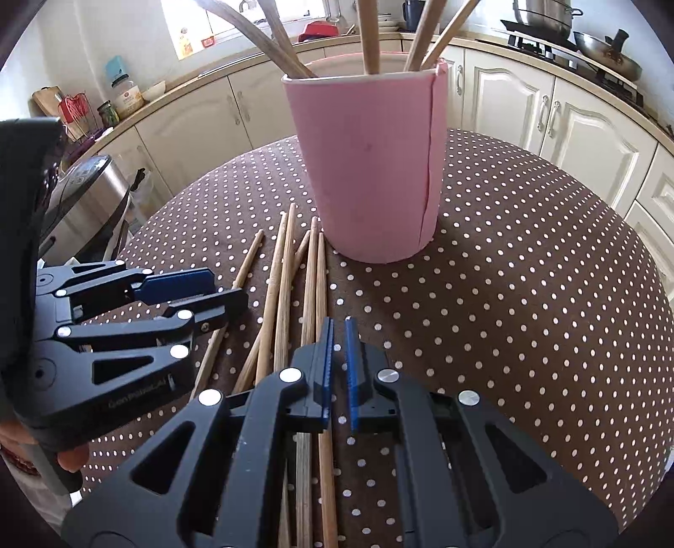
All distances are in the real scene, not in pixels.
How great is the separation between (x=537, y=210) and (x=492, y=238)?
0.064 meters

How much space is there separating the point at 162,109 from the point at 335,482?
3.811 feet

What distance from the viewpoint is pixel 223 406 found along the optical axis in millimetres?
61

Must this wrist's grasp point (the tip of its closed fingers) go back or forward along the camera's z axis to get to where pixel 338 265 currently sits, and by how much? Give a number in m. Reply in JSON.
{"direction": "forward", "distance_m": 0.033}

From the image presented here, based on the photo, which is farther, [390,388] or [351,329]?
[351,329]

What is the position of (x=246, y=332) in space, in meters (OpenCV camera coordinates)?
(-0.053, 0.042, 0.141)

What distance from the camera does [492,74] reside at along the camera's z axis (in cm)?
66.6

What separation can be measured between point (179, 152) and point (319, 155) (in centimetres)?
108.7

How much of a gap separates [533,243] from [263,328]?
186mm

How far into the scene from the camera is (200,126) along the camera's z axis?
85.4 cm

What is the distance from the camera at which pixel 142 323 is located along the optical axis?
0.082 meters

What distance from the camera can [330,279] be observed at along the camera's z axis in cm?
15.6

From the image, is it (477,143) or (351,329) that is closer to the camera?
(351,329)

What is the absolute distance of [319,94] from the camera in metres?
0.087

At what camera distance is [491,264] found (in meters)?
0.143

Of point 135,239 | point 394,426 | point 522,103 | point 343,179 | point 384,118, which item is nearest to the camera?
point 394,426

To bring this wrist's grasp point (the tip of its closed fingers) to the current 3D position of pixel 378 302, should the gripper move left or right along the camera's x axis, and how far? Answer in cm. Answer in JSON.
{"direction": "right", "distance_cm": 2.1}

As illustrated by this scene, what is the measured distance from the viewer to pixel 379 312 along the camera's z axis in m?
0.137

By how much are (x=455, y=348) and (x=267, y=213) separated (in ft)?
0.556

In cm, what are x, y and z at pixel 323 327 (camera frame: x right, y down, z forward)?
(-0.6, 2.8, 10.8)

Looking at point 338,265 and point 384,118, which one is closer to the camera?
point 384,118

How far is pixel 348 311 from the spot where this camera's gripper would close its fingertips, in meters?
0.015

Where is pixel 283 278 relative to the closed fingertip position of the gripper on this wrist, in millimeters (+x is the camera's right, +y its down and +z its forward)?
(-33, -26, 23)

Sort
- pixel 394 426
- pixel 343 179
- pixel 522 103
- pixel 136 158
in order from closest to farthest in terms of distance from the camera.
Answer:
pixel 394 426, pixel 343 179, pixel 522 103, pixel 136 158

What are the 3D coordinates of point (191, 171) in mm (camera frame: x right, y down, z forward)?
(-644, -393, 963)

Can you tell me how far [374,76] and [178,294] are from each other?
159 millimetres

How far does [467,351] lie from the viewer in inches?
4.50
